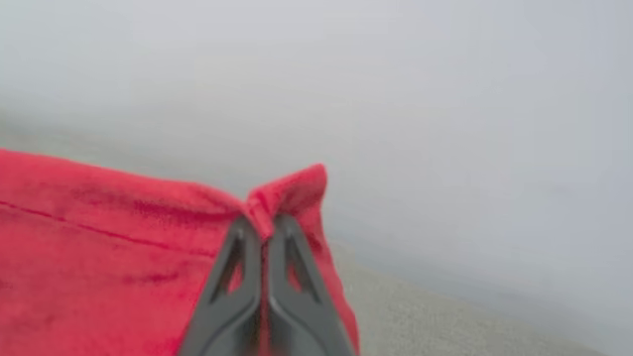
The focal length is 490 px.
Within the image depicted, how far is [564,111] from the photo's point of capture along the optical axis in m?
0.513

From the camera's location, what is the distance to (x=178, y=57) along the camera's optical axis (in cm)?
61.5

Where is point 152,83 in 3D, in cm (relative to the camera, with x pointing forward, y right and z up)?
(65.0, -22.5, 13.0)

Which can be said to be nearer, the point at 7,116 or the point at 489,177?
the point at 489,177

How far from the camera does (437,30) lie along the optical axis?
508mm

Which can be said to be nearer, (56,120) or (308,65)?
(308,65)

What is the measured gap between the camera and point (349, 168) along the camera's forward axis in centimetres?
62.8

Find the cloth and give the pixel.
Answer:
[266,224]

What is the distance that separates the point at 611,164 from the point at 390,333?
290 millimetres

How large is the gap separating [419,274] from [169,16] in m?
0.472

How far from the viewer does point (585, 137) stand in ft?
1.709

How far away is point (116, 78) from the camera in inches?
26.19

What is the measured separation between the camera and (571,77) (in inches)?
19.50

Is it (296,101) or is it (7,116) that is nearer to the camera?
(296,101)

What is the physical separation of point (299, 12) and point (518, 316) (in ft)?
1.593

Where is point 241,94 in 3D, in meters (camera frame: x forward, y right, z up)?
(0.617, -0.096, 0.106)

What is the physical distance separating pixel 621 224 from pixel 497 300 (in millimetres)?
181

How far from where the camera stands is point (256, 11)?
0.553 m
